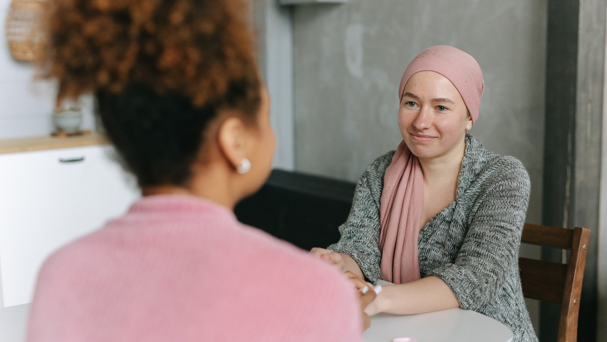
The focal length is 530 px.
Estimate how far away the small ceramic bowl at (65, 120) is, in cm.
319.9
